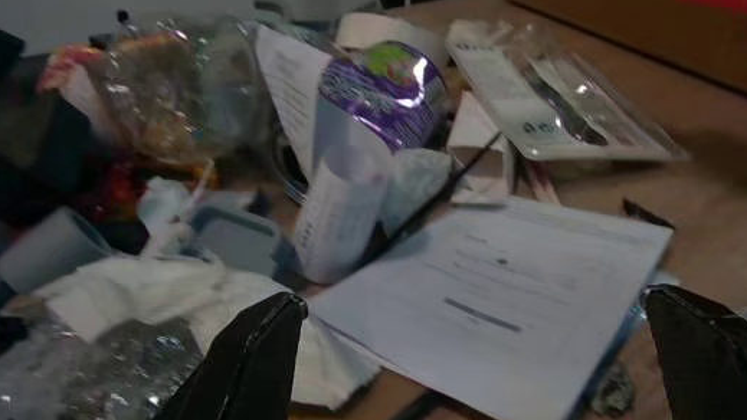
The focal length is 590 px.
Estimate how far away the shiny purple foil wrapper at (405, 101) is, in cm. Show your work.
Real span ≈ 5.8 cm
Edges: (349, 59), (438, 125)
Apparent span = √((438 - 349)² + (125 - 59)²) = 111 px
Distance = focal length · real span / apparent span = 590 · 5.8 / 111 = 30.8 cm
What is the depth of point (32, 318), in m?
0.209
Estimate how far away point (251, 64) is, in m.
0.271
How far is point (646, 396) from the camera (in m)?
0.199
